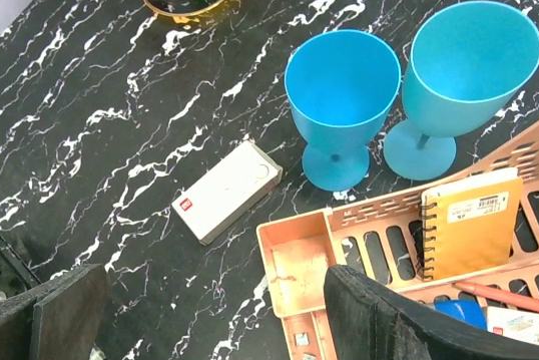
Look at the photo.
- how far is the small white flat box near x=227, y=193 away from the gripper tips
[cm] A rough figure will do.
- 29 cm
